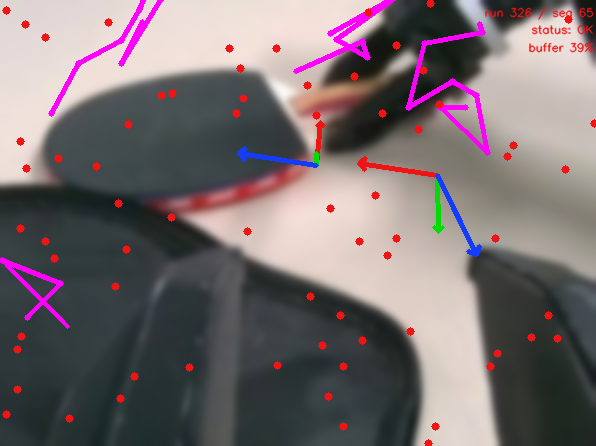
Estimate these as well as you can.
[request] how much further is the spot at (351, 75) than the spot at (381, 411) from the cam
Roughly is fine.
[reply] 0.17 meters
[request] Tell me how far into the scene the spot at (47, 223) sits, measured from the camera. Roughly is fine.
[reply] 0.34 meters
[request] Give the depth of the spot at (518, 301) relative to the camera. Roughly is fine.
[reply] 0.09 meters
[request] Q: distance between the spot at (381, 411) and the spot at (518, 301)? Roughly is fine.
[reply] 0.18 meters
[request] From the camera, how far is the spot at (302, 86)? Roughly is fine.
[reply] 0.49 meters
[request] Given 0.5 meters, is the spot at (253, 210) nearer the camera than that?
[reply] Yes
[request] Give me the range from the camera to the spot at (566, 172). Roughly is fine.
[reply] 0.39 meters
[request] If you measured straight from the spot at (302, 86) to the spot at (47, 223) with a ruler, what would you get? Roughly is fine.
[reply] 0.22 meters
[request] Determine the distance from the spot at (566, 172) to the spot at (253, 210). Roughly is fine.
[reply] 0.18 meters
